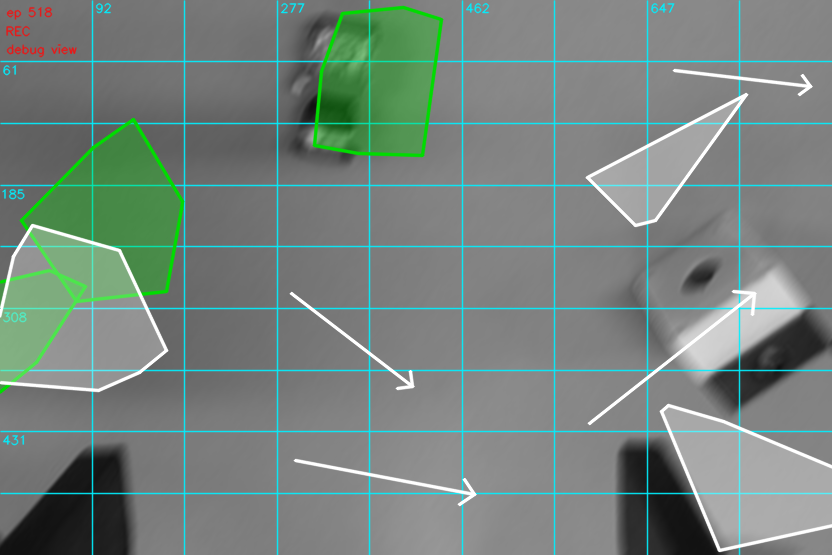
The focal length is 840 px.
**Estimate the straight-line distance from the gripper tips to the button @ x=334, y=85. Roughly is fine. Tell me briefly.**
Something like 310 mm.

